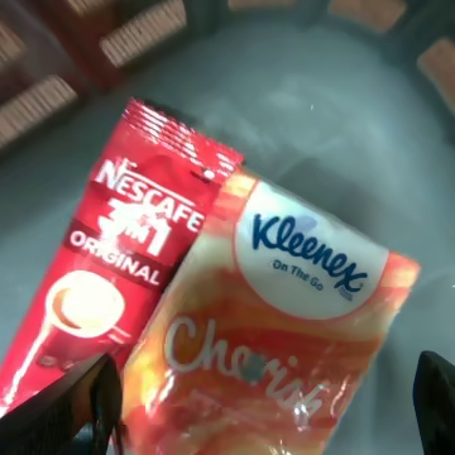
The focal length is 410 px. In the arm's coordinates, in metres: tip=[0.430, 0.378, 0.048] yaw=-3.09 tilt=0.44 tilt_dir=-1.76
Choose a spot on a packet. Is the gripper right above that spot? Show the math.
Packet: at (287, 291)
Spot straight below the gripper: (263, 373)
Gap right in the picture: about 0.004 m
Gap up in the picture: about 0.021 m
Picture right, in the arm's axes = (cos(yaw), sin(yaw)) = (cos(-3.09), sin(-3.09)) = (-0.999, -0.052)
Picture up, in the arm's axes = (-sin(yaw), cos(yaw)) = (0.052, -0.999)
Move = gap right * picture right + gap up * picture up = 0.004 * (-0.999, -0.052) + 0.021 * (0.052, -0.999) = (-0.003, -0.021) m
Goal = tip + move = (0.430, 0.378) + (-0.003, -0.021) = (0.427, 0.357) m
Distance to move = sqrt((-0.003)^2 + (-0.021)^2) = 0.021 m
Lined up (within 0.02 m)? 0.021 >= 0.02, so no
